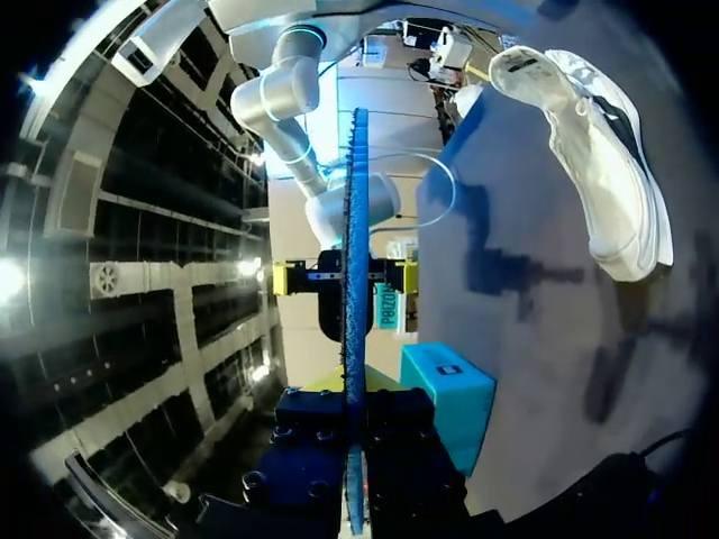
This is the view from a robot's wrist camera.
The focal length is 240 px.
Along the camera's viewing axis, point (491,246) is 45.1 cm out.
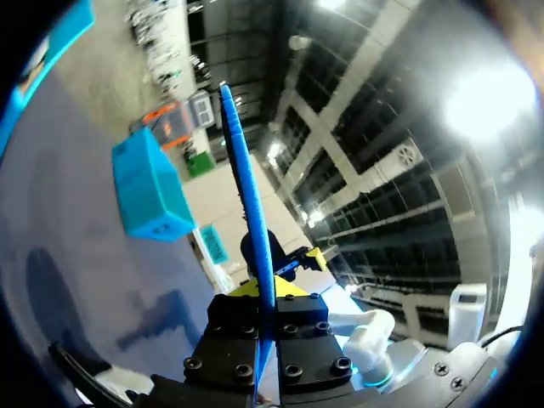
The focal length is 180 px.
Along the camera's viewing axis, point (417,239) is 374.4 cm out.
